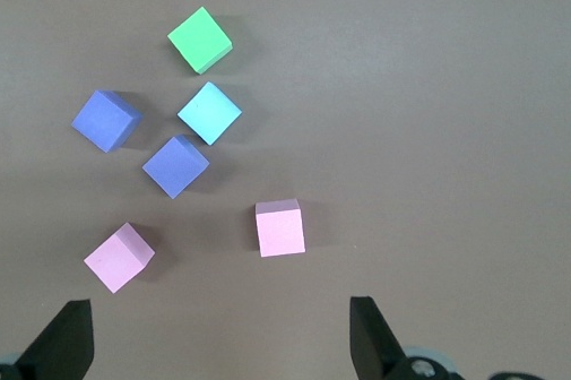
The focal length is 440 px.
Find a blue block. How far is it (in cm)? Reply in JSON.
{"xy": [107, 119], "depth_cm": 57.9}
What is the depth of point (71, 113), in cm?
63.8
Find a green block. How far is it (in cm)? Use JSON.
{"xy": [198, 37], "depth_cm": 56.1}
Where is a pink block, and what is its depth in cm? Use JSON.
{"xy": [123, 255], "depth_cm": 59.3}
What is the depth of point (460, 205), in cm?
63.3
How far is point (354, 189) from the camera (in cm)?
63.6
